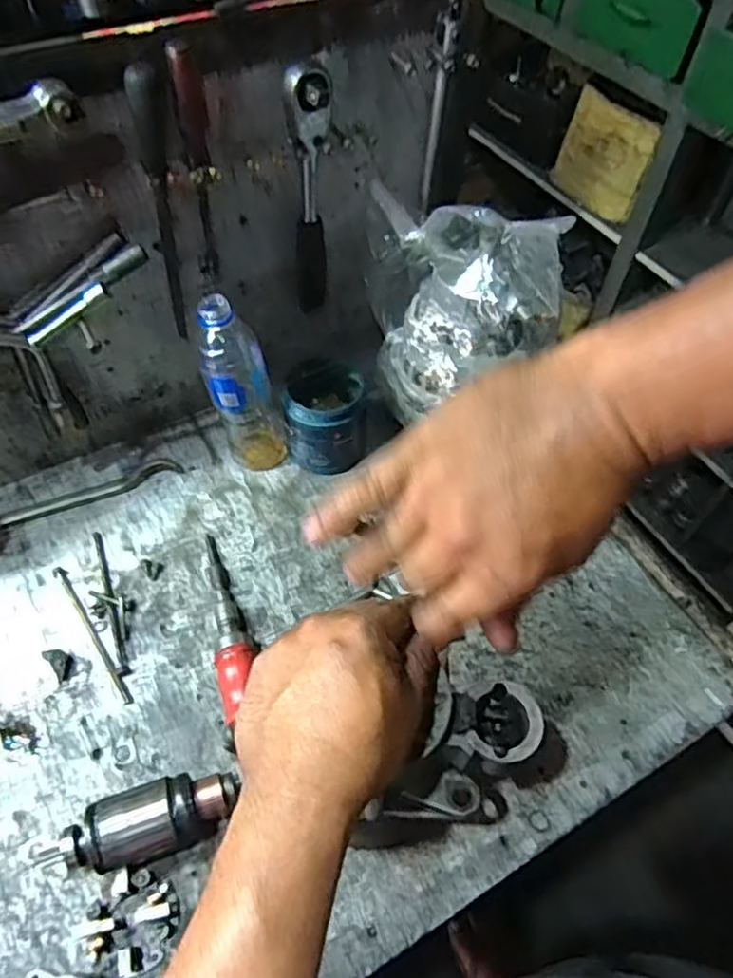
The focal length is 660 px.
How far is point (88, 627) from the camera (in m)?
0.64
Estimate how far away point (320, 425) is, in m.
0.70
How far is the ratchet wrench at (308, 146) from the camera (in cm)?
64.8
